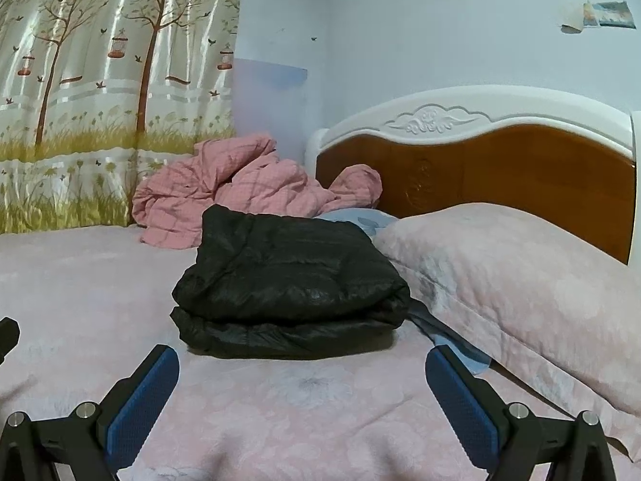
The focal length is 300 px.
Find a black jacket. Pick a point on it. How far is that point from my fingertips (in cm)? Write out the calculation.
Where the fingertips would meet: at (305, 343), depth ≈ 12.9 cm
Black jacket: at (288, 283), depth ≈ 32.8 cm
Forward = object depth - fingertip depth = 32.8 - 12.9 = 19.9 cm
Right of the fingertips ≈ -1.7 cm
Down from the fingertips ≈ -1.3 cm
Total distance = √(forward² + right² + down²) = √(19.9² + (-1.7)² + (-1.3)²) = 20.0 cm
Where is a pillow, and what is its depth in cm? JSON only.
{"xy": [544, 296], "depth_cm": 23.8}
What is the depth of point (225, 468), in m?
0.171
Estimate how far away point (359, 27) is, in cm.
109.6
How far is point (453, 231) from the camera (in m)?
0.385
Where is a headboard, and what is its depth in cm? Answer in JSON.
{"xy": [495, 167], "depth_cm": 62.9}
